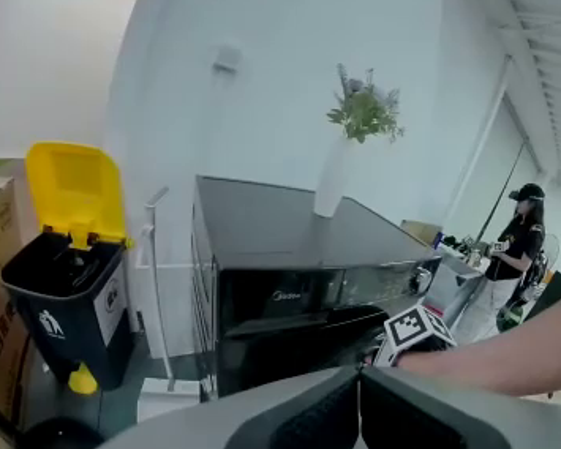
1. Depth of the spot at <165, 157> from the viewer? No need to be exact.
roughly 89 cm
2. What is the depth value of the spot at <541, 113>? No need to be exact.
roughly 169 cm
3. I'm trying to figure out if the spot at <305, 294> or the spot at <282, 147> is closer to the camera. Which?
the spot at <305, 294>
4. How far away from the viewer does the spot at <283, 62> sit? No need to be exact.
roughly 89 cm
5. Please report the distance between the lens and the spot at <504, 383>. No need to be exact.
roughly 14 cm
6. how far away is the spot at <316, 87> from the camera in this shot
No need to be exact.
roughly 98 cm
